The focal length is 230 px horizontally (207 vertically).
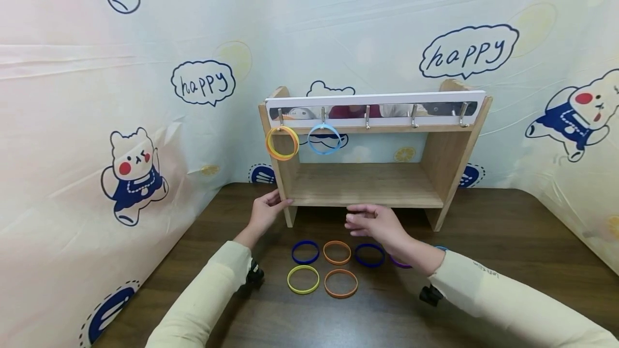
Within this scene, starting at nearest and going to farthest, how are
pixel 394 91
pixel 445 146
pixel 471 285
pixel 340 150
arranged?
1. pixel 471 285
2. pixel 445 146
3. pixel 394 91
4. pixel 340 150

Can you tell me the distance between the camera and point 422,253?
36.1 centimetres

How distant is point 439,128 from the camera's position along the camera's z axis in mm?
413

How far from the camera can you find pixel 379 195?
57.1 centimetres

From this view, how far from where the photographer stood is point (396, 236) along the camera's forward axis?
378mm

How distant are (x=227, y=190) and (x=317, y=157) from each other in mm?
361

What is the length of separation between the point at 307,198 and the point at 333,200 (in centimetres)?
6.5

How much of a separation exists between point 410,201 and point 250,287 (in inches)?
16.30

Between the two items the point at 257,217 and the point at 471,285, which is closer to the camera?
the point at 471,285

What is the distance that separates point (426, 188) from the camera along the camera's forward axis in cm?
58.8

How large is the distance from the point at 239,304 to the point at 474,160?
738 millimetres

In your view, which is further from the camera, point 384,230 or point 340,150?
point 340,150

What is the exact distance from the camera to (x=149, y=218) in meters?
0.528

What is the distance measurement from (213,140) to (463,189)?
804 millimetres

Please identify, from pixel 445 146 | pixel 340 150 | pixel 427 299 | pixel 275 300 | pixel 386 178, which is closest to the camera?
pixel 427 299

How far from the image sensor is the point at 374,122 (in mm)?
415

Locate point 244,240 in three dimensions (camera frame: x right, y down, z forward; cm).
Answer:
(-15.2, 15.4, 47.2)

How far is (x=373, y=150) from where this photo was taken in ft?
2.272

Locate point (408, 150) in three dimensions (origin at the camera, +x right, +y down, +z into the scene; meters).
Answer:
(0.268, -0.077, 0.678)

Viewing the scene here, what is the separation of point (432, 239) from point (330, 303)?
309 mm

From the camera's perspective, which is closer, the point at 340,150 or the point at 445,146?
the point at 445,146

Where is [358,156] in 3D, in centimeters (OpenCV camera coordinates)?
(12.6, -5.8, 70.4)

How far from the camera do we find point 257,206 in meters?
0.537
